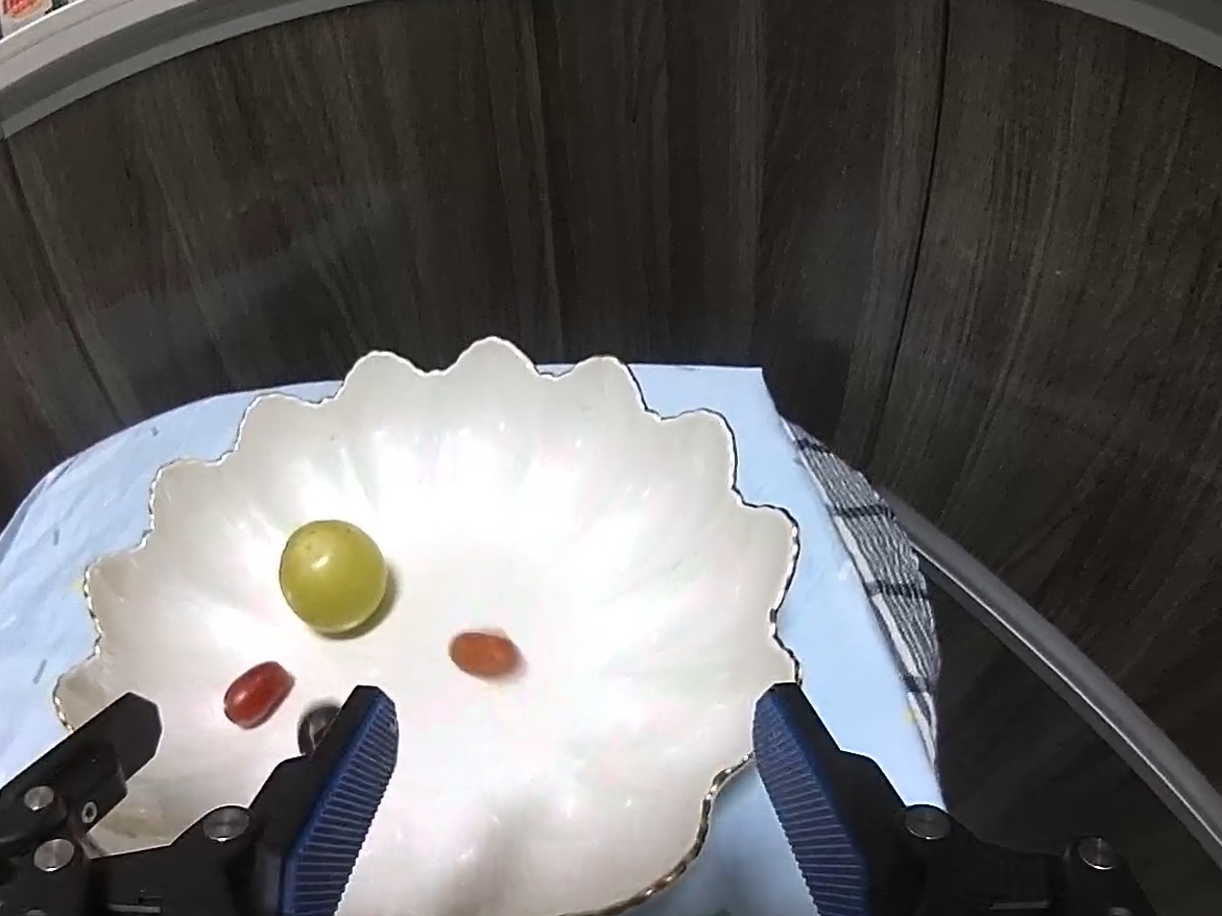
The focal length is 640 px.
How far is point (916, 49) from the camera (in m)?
0.208
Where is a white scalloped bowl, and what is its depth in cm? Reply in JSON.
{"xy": [555, 513], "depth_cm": 29.9}
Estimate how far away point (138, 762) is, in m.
0.123
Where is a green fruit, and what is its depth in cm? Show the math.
Position in the image: (330, 560)
Edges: (307, 523), (358, 626)
Size in pixels = sqrt((358 - 307)^2 + (626 - 523)^2) = 115 px
Real size ≈ 4.8 cm
Depth = focal length * real size / size in pixels = 640 * 4.8 / 115 = 26.7 cm
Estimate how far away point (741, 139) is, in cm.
33.5
